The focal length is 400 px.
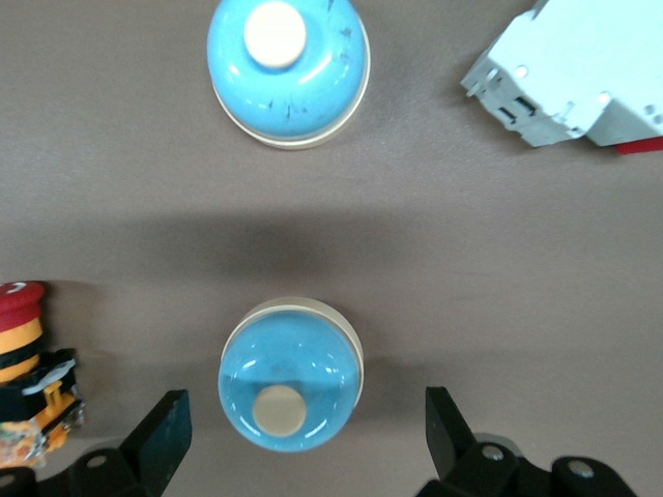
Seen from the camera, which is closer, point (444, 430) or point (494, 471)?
point (494, 471)

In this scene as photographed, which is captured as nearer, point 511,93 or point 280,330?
point 511,93

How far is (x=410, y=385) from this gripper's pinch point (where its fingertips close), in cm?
5.1

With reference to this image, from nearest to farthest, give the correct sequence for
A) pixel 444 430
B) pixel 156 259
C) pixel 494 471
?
pixel 494 471, pixel 444 430, pixel 156 259

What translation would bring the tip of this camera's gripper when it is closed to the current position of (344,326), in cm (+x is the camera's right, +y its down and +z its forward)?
(1.5, -2.6, 1.2)

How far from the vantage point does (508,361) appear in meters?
0.181

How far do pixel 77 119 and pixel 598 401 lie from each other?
0.868ft

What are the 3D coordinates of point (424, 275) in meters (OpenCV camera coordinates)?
(0.040, 0.011, 0.177)

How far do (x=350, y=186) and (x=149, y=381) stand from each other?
132mm

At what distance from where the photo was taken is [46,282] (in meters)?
0.184

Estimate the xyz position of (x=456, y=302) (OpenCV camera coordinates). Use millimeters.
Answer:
(54, 23, 178)

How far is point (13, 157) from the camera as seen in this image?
0.176 m

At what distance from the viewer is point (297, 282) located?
180mm

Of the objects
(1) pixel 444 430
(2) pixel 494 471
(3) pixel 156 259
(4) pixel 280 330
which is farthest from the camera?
(3) pixel 156 259

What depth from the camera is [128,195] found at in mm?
177

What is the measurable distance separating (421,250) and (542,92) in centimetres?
7.5

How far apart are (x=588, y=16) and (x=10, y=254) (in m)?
0.249

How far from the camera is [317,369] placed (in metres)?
0.154

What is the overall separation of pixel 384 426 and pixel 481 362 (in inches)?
2.12

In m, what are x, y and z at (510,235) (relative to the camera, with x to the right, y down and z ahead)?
(0.076, -0.006, 0.172)

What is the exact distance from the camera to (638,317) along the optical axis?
0.574ft

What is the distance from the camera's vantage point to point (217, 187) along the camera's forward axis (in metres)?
0.175

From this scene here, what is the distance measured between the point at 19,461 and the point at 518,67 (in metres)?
0.252

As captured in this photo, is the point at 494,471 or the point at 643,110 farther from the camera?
the point at 643,110

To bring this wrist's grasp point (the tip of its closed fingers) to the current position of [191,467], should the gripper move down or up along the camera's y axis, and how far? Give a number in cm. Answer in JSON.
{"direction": "down", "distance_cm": 4.8}

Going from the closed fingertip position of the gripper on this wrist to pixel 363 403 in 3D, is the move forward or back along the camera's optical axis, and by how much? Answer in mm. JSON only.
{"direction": "forward", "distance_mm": 24}

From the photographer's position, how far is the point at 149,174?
175mm
